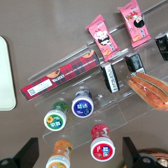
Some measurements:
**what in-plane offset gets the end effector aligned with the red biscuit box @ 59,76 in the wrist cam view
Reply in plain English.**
Shift 0.078 m to the left and 0.058 m up.

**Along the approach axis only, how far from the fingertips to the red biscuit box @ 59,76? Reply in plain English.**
Still 0.251 m.

